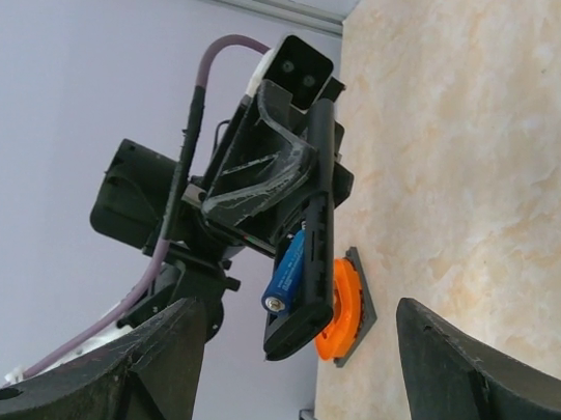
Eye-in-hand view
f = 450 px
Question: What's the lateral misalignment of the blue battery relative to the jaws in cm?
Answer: left by 0.7 cm

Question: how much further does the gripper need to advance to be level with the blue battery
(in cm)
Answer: 0.7 cm

